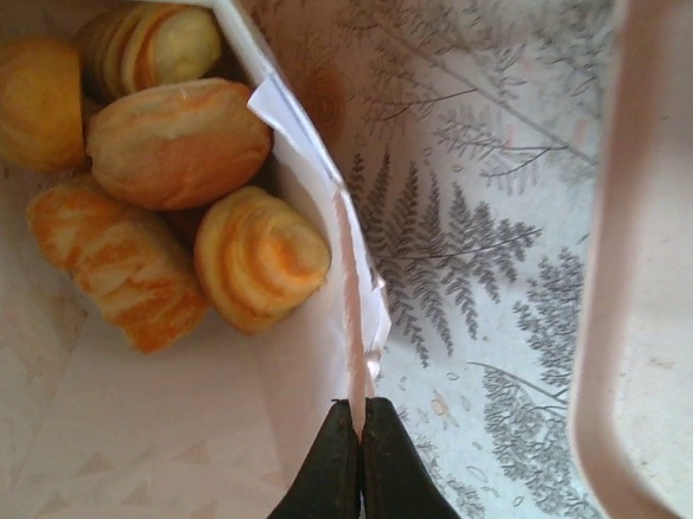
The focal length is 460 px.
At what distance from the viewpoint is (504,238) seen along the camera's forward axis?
16.2 centimetres

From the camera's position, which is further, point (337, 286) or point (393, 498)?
point (337, 286)

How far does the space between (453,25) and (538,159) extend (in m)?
0.06

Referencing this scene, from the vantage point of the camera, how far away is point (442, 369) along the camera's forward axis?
20.3 centimetres

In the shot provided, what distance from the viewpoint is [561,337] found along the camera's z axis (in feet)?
0.49

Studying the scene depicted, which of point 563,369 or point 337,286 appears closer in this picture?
point 563,369

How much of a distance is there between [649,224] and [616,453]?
0.07 meters

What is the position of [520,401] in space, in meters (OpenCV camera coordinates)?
(0.064, 0.053, 0.169)

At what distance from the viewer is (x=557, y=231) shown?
0.14m

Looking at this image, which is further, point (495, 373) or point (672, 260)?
point (495, 373)

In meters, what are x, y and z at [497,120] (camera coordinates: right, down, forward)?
(0.050, -0.046, 0.154)

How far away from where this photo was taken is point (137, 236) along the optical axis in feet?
0.61

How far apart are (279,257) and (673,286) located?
0.12 metres

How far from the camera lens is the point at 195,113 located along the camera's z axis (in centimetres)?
16.9

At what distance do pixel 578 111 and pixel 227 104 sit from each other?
0.12 m

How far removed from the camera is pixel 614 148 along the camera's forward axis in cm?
12.4

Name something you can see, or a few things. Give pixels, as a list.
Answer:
- thin cord (350,288)
- fake bread (176,140)

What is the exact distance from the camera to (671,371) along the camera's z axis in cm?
12.1
